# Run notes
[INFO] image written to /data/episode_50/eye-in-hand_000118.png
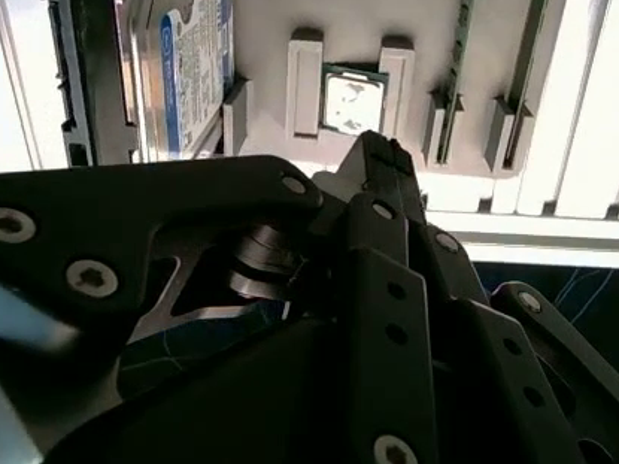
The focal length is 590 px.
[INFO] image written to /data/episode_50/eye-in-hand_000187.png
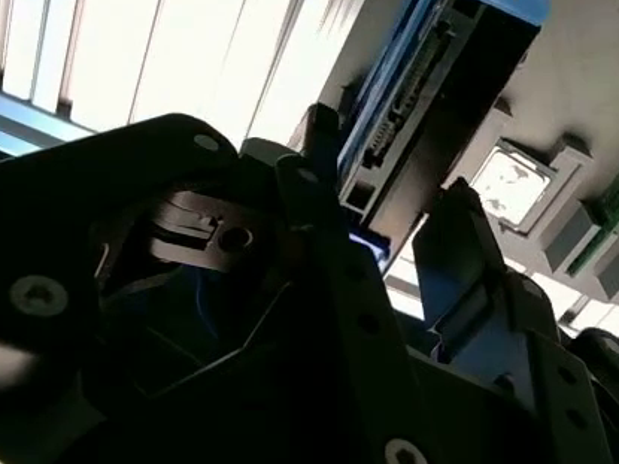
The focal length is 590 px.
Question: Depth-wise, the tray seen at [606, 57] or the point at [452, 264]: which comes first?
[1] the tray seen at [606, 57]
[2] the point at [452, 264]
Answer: [2] the point at [452, 264]

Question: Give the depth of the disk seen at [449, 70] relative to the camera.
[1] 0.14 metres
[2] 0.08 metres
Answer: [1] 0.14 metres

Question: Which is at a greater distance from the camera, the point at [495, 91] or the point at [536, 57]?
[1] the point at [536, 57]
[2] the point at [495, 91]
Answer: [1] the point at [536, 57]

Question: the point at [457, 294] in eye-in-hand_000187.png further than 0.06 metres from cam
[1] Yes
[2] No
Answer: [1] Yes

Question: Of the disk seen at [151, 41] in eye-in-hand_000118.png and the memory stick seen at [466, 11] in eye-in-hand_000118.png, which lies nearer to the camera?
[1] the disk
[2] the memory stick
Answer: [1] the disk

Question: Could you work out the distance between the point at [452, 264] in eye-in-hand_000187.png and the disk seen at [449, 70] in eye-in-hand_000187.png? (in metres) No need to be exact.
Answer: 0.05 metres

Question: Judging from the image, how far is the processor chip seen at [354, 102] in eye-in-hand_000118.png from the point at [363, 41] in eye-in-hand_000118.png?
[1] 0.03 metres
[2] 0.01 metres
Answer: [1] 0.03 metres

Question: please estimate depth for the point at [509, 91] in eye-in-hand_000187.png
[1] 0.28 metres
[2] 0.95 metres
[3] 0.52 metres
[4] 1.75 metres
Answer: [1] 0.28 metres

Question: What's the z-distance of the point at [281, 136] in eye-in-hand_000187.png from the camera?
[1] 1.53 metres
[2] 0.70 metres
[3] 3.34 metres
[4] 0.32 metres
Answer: [4] 0.32 metres

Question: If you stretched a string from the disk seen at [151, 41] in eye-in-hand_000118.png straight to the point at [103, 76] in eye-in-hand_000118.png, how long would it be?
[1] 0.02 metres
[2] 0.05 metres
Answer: [1] 0.02 metres

